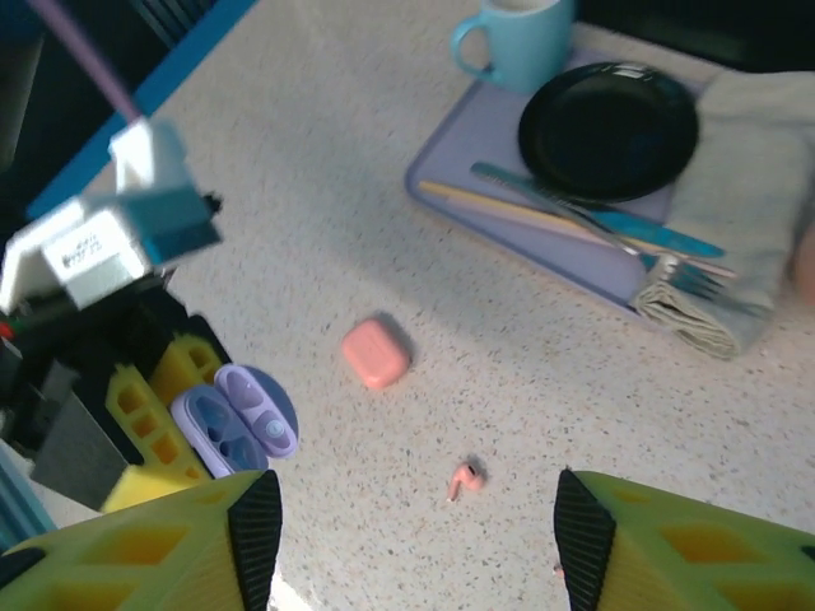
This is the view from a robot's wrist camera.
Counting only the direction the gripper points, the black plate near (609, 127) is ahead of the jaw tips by 0.402 meters.
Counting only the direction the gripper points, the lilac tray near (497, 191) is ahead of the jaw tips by 0.391 meters.
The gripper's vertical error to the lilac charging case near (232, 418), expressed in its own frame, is 0.059 meters down.
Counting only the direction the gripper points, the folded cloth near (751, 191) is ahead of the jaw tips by 0.312 meters.
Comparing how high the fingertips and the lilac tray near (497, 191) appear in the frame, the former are lower.
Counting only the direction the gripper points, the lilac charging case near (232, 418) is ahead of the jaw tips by 0.096 meters.
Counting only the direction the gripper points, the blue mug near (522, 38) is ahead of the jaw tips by 0.408 meters.
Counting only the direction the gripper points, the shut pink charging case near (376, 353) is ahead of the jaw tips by 0.288 meters.
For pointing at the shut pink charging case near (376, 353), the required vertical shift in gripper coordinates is down.
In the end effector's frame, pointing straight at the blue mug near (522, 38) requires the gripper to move up.
